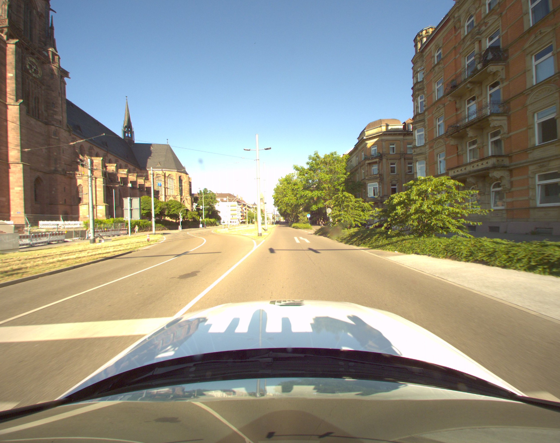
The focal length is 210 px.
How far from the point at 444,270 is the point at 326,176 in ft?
108

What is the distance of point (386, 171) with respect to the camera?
1417 inches

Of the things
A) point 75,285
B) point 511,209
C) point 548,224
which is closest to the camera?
point 75,285

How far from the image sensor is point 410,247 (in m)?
9.21

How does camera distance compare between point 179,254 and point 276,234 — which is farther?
point 276,234

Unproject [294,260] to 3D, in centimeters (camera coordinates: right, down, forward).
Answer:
(42, 160, 842)

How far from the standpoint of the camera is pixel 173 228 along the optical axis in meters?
56.8

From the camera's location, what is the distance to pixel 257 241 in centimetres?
1559

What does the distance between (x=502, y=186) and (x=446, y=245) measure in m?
11.7

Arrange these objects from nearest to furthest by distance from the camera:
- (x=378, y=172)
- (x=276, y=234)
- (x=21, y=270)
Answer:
(x=21, y=270), (x=276, y=234), (x=378, y=172)

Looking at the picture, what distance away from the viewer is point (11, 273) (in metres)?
8.28

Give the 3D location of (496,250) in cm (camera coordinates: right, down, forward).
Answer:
(647, 90, 638)

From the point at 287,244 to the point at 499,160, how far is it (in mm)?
15778

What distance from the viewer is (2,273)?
8.38 metres

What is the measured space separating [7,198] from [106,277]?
44.7 meters

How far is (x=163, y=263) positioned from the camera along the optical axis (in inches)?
343

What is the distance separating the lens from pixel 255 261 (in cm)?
822

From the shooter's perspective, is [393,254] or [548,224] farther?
[548,224]

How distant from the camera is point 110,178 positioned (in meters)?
48.6

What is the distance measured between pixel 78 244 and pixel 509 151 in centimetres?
3751

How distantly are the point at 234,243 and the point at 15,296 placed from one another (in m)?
10.4

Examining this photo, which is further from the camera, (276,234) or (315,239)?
(276,234)

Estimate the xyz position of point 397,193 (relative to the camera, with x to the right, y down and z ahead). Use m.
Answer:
(5.23, -1.21, 9.66)
